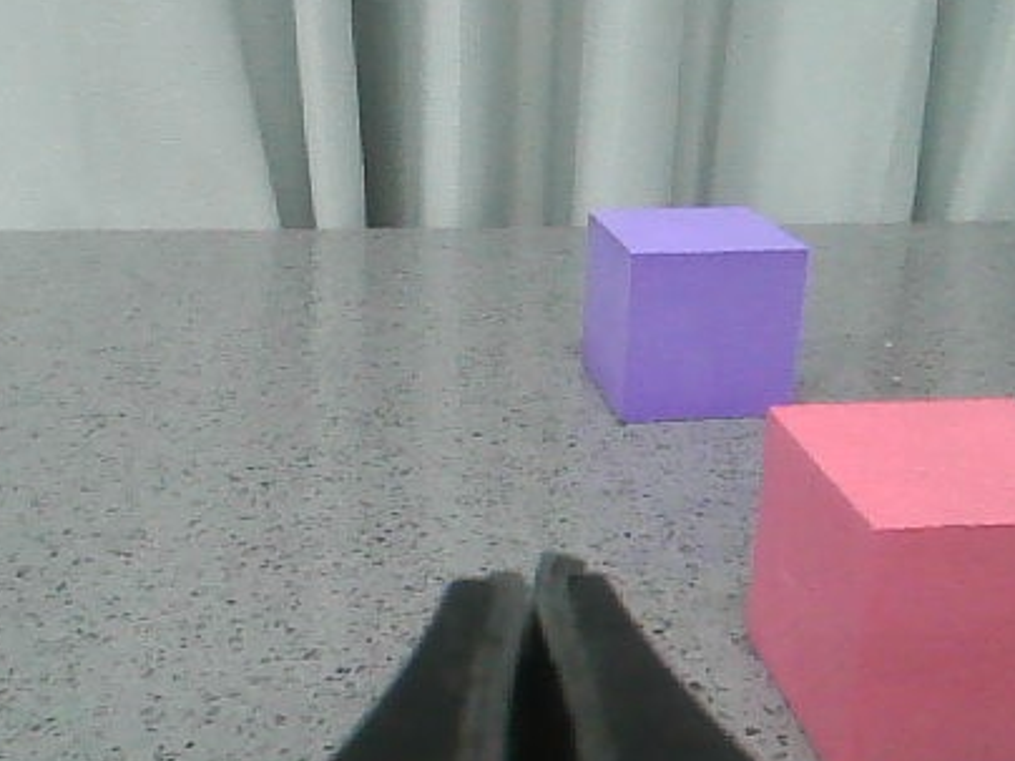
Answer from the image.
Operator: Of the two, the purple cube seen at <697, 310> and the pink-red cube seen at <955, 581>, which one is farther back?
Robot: The purple cube is farther.
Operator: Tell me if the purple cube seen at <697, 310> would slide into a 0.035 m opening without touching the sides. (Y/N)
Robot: N.
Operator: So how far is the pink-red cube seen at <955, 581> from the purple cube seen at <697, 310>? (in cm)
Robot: I get 18.4 cm.
